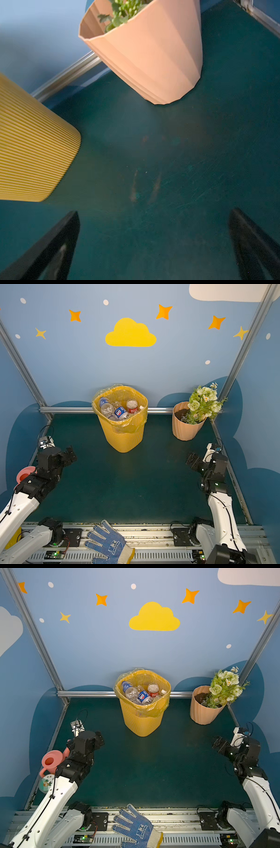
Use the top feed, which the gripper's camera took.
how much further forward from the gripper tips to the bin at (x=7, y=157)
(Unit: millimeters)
181 millimeters

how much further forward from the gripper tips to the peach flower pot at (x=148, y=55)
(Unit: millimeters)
183 millimeters

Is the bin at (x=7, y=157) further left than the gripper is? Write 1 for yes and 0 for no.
1

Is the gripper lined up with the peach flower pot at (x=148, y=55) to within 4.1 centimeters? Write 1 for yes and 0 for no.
0

